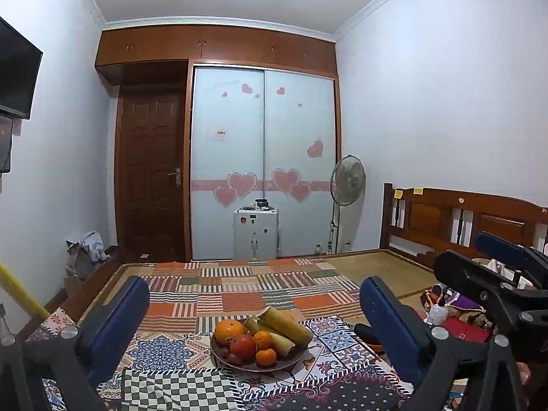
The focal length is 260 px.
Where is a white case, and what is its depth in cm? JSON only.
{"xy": [255, 235], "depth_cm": 207.1}
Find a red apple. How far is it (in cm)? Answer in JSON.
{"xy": [242, 346], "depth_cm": 41.3}
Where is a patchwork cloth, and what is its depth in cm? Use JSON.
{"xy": [180, 407], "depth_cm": 29.0}
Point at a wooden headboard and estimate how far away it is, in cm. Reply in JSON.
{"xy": [463, 220], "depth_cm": 112.0}
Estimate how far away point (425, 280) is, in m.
1.162
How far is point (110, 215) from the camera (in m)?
2.707
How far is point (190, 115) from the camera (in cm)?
223.0
